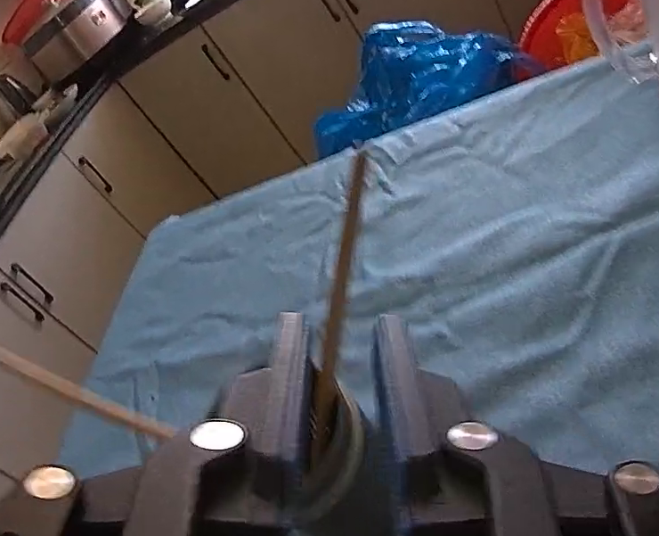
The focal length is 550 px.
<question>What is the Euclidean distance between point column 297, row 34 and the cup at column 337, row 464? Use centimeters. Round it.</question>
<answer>134 cm</answer>
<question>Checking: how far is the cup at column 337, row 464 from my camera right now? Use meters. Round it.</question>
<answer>0.23 m</answer>
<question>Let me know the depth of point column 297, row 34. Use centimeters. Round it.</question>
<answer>136 cm</answer>
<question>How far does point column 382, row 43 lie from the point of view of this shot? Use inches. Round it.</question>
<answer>34 in</answer>
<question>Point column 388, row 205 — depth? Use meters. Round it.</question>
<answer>0.47 m</answer>
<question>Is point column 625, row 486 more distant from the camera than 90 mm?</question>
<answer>no</answer>
